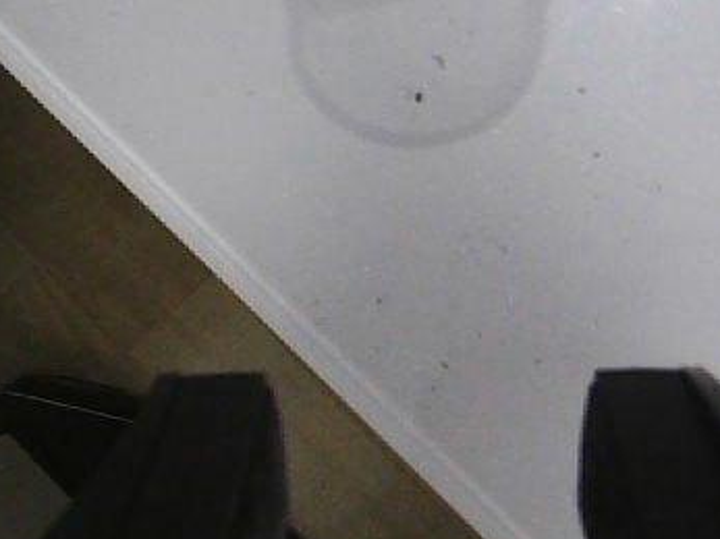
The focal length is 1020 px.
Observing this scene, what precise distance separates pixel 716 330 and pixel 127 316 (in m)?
0.954

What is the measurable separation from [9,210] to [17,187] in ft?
0.095

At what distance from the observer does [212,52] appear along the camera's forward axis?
0.366 meters

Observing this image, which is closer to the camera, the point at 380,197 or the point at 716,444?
the point at 716,444

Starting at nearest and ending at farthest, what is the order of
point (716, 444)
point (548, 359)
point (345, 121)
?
point (716, 444)
point (548, 359)
point (345, 121)

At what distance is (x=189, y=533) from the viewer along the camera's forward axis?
88 millimetres

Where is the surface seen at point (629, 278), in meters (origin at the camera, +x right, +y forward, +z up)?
(0.090, 0.339, -0.003)

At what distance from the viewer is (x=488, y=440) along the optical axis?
330mm

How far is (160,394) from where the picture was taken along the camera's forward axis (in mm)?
108

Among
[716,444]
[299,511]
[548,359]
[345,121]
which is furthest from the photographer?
[299,511]

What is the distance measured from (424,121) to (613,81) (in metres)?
0.069

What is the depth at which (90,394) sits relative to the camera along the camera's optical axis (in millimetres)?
1163

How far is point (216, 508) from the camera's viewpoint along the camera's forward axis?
91 millimetres

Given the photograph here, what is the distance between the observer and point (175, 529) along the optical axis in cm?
8.9

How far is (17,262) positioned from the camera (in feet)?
4.041

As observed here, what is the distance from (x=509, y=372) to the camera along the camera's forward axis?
33.4 cm

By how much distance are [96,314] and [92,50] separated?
2.873 ft

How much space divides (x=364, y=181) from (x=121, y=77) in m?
0.096

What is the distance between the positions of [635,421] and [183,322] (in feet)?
3.674

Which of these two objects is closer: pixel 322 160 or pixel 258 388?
pixel 258 388

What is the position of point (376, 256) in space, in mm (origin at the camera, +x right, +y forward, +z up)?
(6, 346, 5)

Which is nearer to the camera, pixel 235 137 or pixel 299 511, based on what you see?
pixel 235 137

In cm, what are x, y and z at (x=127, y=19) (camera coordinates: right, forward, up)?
(-8.5, 37.1, 9.1)
